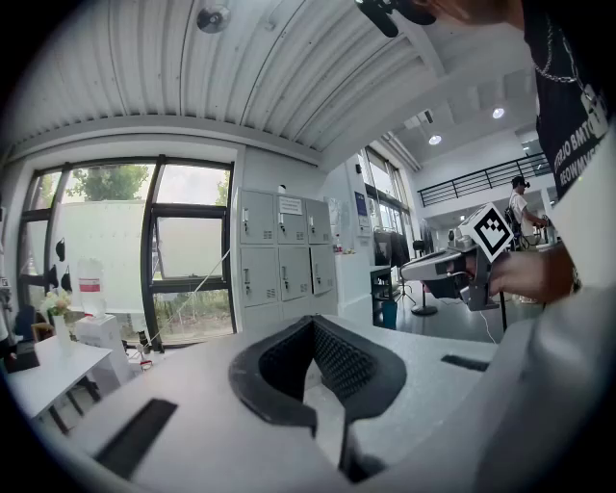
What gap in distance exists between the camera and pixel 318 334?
0.096 metres

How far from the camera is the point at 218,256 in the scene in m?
1.564

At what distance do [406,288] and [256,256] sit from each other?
12.136 ft

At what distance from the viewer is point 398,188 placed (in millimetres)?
5027

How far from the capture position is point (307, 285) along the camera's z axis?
4.096 feet

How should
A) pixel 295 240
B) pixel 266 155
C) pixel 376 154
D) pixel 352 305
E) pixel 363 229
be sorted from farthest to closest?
1. pixel 376 154
2. pixel 363 229
3. pixel 266 155
4. pixel 352 305
5. pixel 295 240

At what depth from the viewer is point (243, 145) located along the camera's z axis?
152.2 cm

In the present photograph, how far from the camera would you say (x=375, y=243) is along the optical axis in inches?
105.66

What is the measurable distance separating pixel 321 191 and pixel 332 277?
137.1 cm

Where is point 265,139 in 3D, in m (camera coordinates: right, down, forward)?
(-0.560, -1.355, 1.566)

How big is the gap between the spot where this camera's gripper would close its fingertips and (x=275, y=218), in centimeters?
113.8

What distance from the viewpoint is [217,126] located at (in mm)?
1225

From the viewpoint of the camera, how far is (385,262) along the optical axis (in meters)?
2.543

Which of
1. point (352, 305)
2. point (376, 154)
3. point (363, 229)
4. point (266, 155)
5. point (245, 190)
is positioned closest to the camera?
point (245, 190)

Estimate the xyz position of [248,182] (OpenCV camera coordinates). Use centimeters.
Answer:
(-70.1, -73.3, 154.0)

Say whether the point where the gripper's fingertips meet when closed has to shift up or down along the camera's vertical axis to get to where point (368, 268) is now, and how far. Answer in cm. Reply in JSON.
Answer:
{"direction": "down", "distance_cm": 22.1}

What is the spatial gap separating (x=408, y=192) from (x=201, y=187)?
6.639 meters

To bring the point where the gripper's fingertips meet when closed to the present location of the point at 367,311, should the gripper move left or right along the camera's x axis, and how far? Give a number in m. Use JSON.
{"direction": "right", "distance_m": 0.667}

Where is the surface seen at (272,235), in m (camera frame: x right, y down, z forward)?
(-0.292, -0.081, 1.142)

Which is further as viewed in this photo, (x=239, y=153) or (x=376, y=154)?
(x=376, y=154)

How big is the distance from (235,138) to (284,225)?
130.8 centimetres

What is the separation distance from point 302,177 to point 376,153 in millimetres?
4273

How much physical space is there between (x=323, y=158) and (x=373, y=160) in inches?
125.93

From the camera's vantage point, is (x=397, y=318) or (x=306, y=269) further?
(x=397, y=318)

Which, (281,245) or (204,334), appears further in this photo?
(204,334)

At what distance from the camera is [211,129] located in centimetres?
118.8

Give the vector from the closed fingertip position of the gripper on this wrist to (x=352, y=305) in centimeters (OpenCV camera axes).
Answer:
(44.5, 57.5, 130.9)
